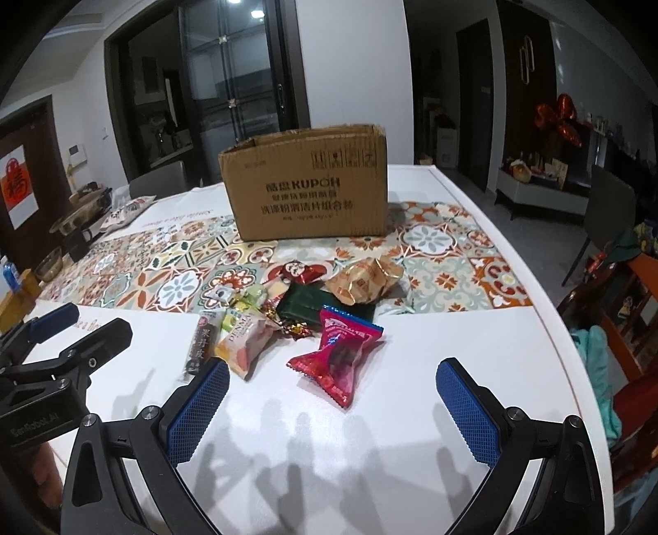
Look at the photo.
Tell me if the cardboard box at pixel column 309, row 185 is farther away than pixel column 418, row 314.
yes
Depth to the red candy packet at pixel column 335, row 356, please. Use mm. Tell me briefly.
194 mm from the camera.
Now find how far the cardboard box at pixel column 309, row 185 is from the red candy packet at pixel column 335, row 356. Use mm. Answer in a sentence.
That's roughly 234 mm.
Could you estimate how far pixel column 366, row 170 is from the camera? Use mm. Tell me briefly.
Depth: 304 mm.
